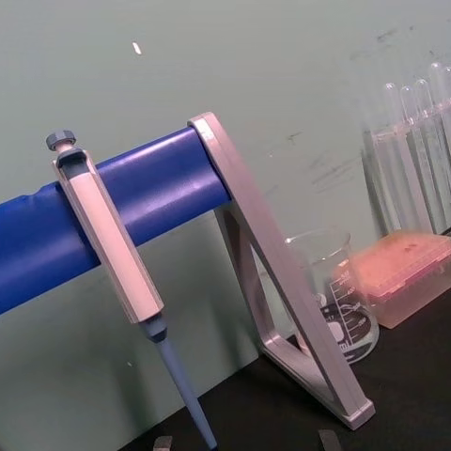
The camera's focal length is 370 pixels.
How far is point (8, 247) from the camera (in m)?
0.250
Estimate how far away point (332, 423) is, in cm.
32.7
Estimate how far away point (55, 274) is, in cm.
25.9
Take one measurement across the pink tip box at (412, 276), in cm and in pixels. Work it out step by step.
True size ≈ 9.9 cm
Edge pixels: (386, 236), (429, 302)
Size in the image = √((429 − 386)² + (302 − 236)²) = 79 px
